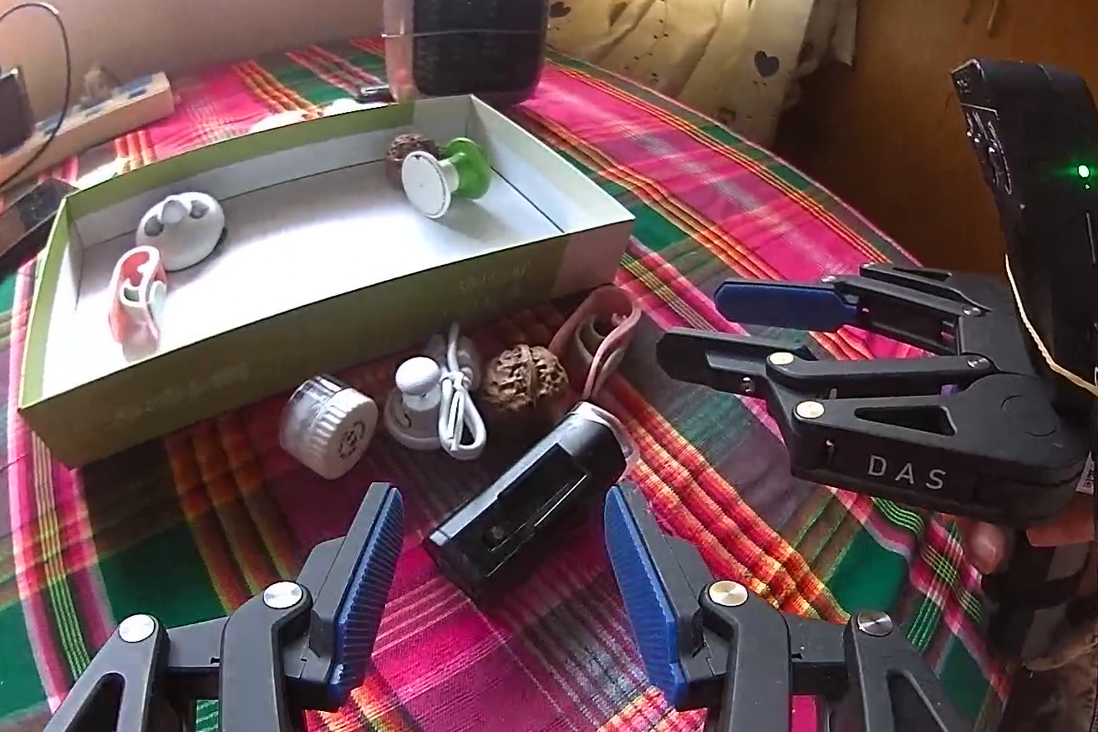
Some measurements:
> whats closer to the camera the green box or the black flashlight
the black flashlight
> the black flashlight how wide
22 mm
